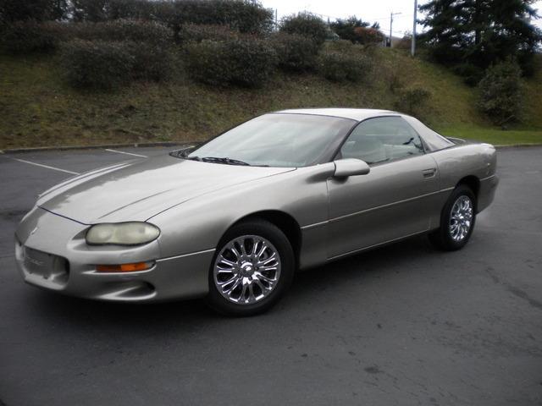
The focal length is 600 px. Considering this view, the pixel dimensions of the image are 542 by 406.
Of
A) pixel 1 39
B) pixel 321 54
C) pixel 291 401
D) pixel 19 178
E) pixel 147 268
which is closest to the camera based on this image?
pixel 291 401

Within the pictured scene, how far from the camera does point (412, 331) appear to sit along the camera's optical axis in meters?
3.92

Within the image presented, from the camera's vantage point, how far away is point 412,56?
3023 cm

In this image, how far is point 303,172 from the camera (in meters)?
4.41

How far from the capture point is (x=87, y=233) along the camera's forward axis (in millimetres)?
3701

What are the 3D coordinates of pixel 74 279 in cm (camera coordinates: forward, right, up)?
(361, -118, -46)

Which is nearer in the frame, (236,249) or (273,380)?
(273,380)

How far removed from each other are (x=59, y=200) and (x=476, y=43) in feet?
92.3

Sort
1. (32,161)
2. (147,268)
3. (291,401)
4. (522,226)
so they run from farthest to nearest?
(32,161)
(522,226)
(147,268)
(291,401)

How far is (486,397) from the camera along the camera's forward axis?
310 centimetres

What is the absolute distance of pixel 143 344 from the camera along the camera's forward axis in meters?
3.64

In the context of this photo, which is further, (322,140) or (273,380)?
(322,140)

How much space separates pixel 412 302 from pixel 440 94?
24296 mm

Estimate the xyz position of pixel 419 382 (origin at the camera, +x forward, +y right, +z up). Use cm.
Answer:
(324, 80, -97)

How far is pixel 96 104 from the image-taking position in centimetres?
1662

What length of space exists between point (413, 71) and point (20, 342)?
2721cm

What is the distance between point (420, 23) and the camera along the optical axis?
99.7ft

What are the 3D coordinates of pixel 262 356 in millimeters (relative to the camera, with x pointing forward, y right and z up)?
(3518, -47, -902)

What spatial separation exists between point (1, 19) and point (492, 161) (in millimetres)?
16591

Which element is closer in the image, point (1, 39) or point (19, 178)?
point (19, 178)

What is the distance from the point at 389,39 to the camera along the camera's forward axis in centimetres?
4134

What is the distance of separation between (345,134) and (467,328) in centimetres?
180

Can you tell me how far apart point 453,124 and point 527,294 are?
830 inches
